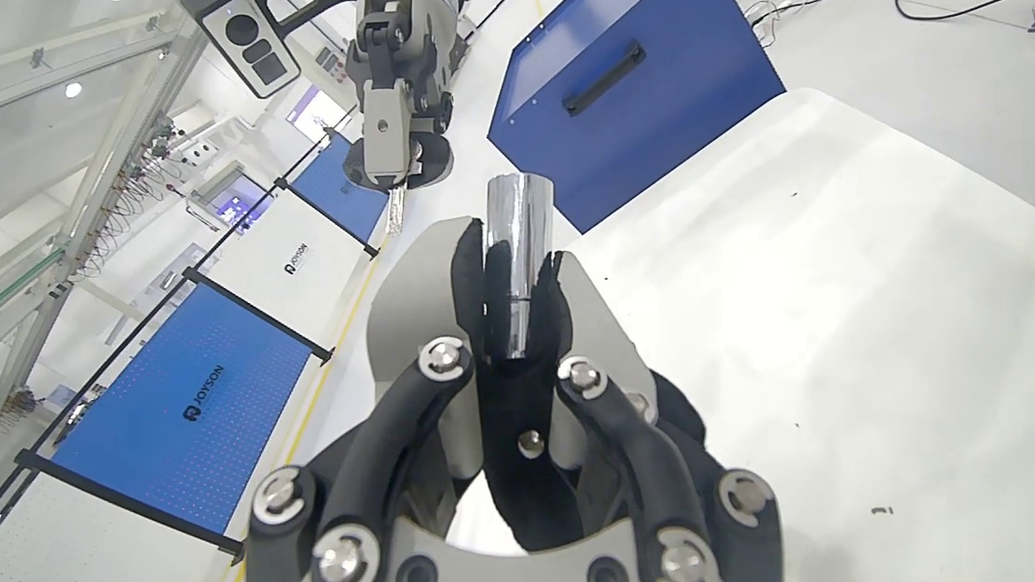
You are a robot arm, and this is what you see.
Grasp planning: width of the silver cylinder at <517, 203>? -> 1.6 cm
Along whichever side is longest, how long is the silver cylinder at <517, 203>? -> 5.2 cm
